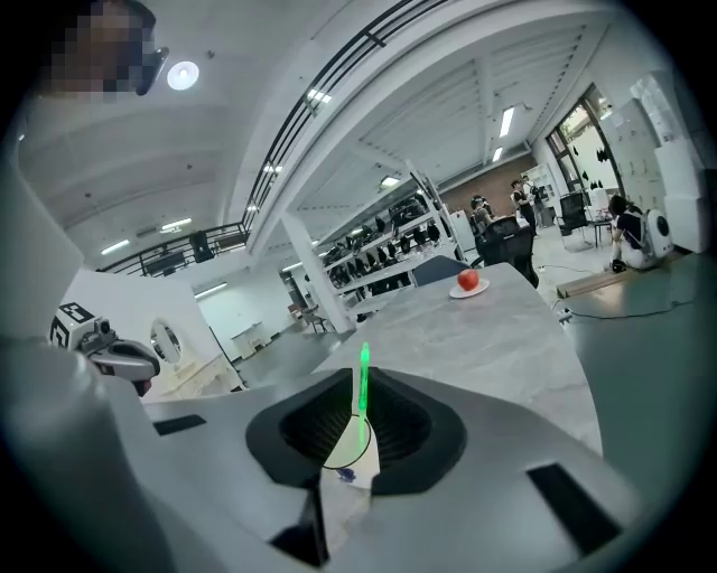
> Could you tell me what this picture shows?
It's a fisheye view past a gripper of a grey table with a round red fruit on a white plate, in a big white room with shelves, chairs and several people in the background.
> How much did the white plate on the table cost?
I can't tell what the plate cost from a photo.
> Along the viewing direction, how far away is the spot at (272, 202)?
The camera is 263 cm from the spot at (272, 202).
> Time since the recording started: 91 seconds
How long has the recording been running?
It has been running for 91 seconds.
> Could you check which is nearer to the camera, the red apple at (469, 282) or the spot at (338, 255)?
Closer: the red apple at (469, 282)
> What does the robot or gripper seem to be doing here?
It seems to be handling a thin bright green item at its jaws, above a table.
